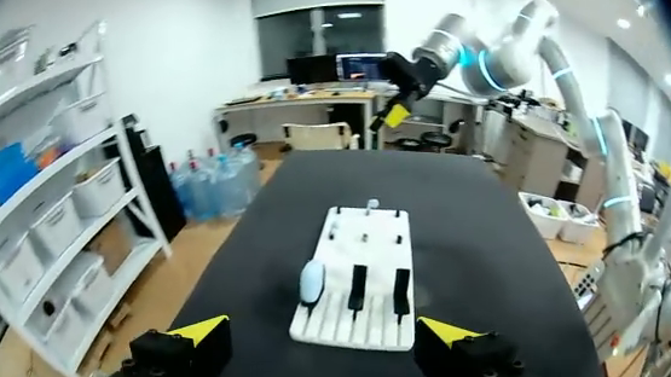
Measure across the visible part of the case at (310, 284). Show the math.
Real size ≈ 6.1 cm
Opposite edges: (308, 307), (314, 260)
Apparent size = √((314 - 308)² + (307 - 260)²) = 47 px
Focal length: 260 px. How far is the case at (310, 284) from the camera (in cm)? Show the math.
Distance from the camera = focal length · real size / apparent size = 260 · 6.1 / 47 = 33.7 cm
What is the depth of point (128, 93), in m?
1.322
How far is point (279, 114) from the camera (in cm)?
289.1
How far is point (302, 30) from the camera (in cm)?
240.1
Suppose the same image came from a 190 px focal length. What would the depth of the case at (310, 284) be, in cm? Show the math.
Distance from the camera = focal length · real size / apparent size = 190 · 6.1 / 47 = 24.7 cm
